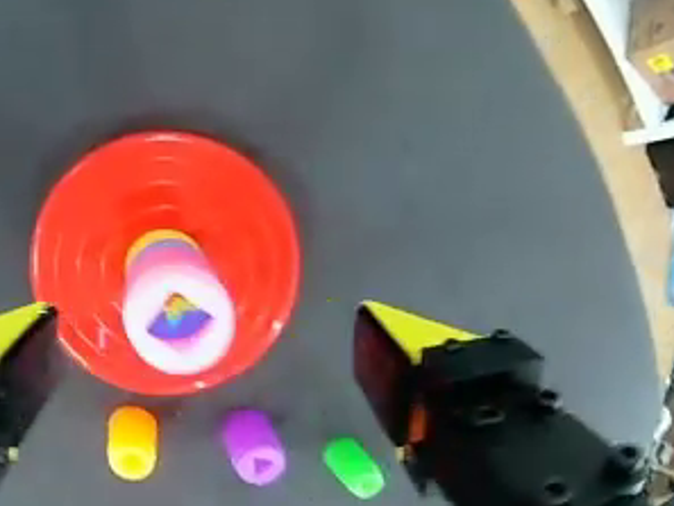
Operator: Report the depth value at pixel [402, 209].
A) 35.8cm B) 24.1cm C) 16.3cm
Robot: A)
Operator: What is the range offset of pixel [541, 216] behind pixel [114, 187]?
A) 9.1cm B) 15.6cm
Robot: B)
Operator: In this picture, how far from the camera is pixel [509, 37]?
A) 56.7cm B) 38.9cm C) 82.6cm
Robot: B)
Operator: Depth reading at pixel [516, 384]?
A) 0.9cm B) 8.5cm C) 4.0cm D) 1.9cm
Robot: B)
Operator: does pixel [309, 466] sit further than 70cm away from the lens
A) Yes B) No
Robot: B)
